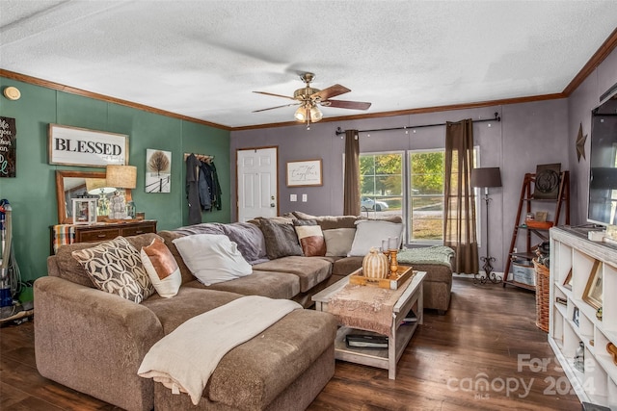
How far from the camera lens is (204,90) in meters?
4.37

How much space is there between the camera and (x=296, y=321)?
2.03 metres

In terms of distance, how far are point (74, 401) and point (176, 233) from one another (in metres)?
1.40

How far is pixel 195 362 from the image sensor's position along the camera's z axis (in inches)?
63.4

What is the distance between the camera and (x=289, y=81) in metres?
4.02

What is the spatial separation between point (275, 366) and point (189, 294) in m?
1.17

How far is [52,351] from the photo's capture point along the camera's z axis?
2.19 meters

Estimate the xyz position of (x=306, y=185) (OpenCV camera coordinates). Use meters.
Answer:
(-0.04, -0.35, 6.20)

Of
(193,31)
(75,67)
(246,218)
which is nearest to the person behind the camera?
(193,31)

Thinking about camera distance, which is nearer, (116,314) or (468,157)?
(116,314)

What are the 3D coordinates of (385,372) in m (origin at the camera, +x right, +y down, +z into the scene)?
(0.51, 1.12, 2.39)

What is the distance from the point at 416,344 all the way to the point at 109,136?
14.1 ft

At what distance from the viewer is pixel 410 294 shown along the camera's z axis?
102 inches

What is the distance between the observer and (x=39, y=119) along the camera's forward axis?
3.88 metres

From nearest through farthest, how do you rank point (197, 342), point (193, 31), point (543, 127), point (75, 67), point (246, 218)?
point (197, 342), point (193, 31), point (75, 67), point (543, 127), point (246, 218)

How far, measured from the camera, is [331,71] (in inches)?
146

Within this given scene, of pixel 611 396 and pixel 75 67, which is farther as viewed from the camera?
pixel 75 67

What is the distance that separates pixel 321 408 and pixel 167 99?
166 inches

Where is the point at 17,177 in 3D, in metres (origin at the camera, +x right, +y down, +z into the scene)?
(-2.99, -0.29, 3.68)

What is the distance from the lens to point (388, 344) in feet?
7.69

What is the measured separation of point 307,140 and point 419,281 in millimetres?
3784

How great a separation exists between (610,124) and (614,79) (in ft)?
3.44

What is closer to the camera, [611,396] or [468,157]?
[611,396]
